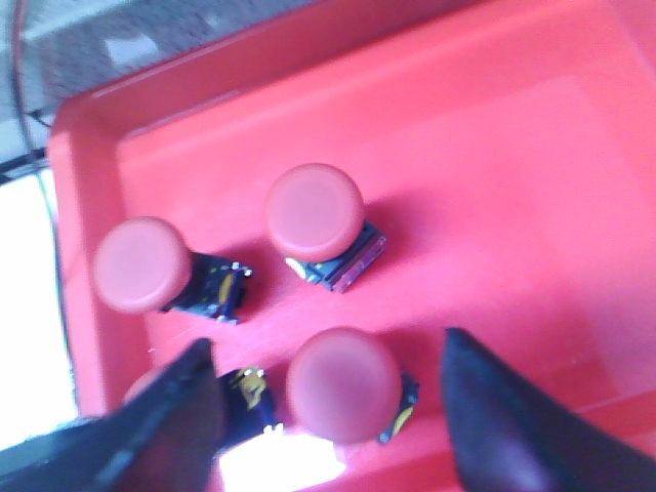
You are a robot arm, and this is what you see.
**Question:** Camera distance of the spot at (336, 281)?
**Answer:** Estimated at 23.0 cm.

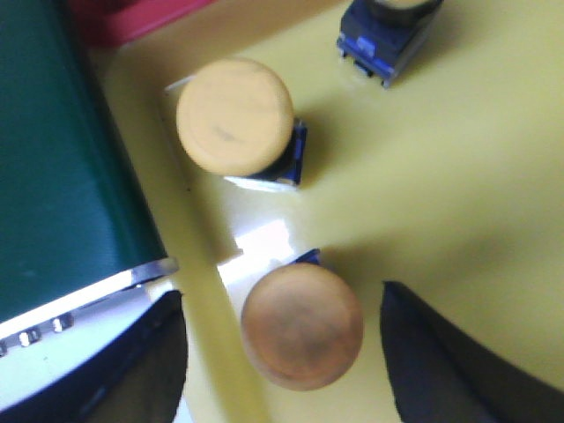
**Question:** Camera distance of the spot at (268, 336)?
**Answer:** Estimated at 13.2 cm.

